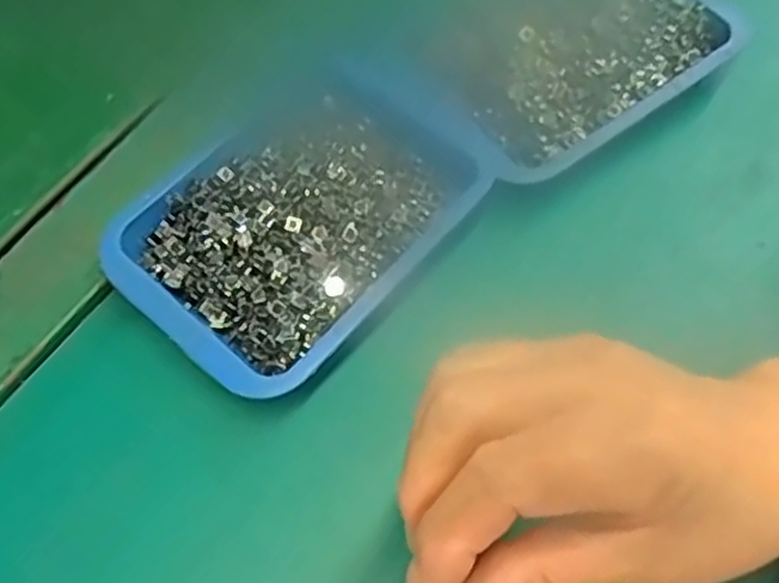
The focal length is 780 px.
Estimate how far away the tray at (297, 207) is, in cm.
35.7
